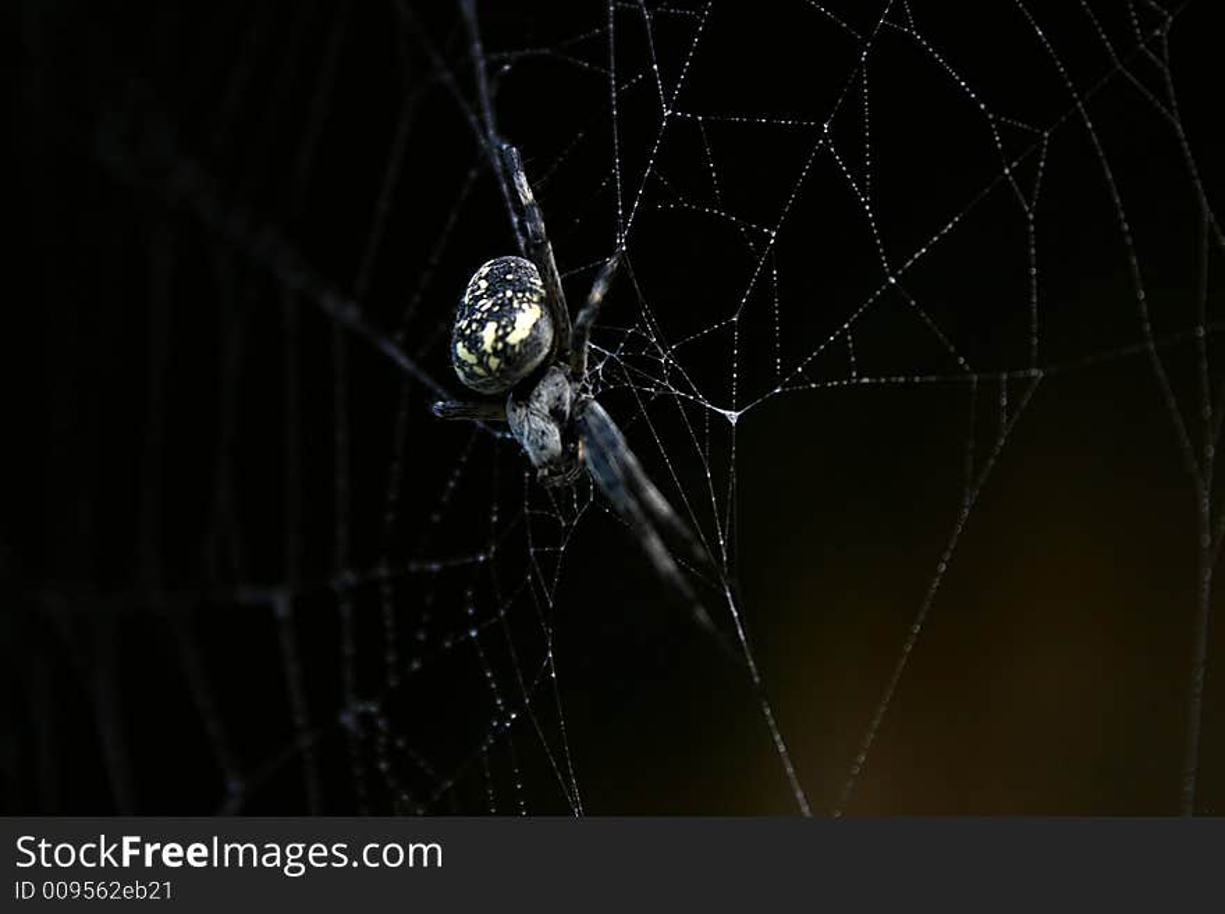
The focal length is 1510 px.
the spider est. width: 0.4 in
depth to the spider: 4.1 in
